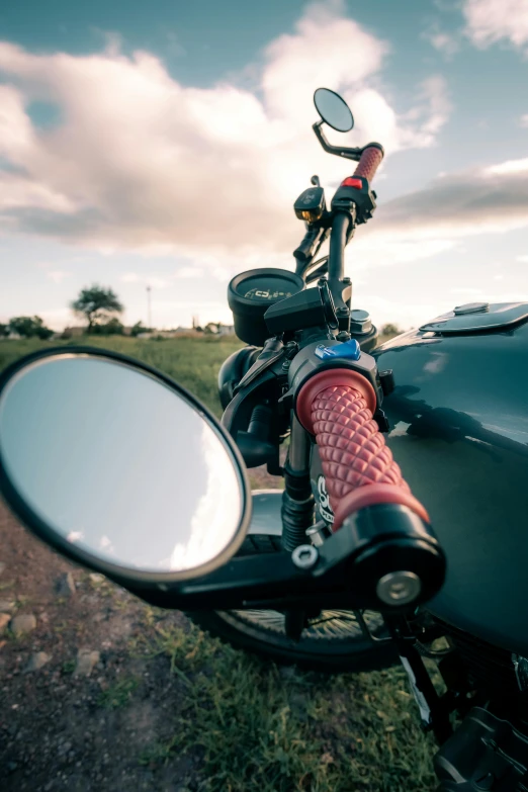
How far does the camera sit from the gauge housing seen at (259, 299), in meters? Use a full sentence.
The distance between the lens and the gauge housing seen at (259, 299) is 0.532 meters.
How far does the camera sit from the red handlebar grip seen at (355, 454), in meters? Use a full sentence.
The distance between the lens and the red handlebar grip seen at (355, 454) is 0.284 meters.
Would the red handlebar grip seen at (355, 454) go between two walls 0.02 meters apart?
No.
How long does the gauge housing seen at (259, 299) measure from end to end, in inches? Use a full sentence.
The physical length of the gauge housing seen at (259, 299) comes to roughly 3.3 inches.
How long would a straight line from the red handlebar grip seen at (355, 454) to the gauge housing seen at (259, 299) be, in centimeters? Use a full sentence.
The vector from the red handlebar grip seen at (355, 454) to the gauge housing seen at (259, 299) has a length of 28.6 centimeters.
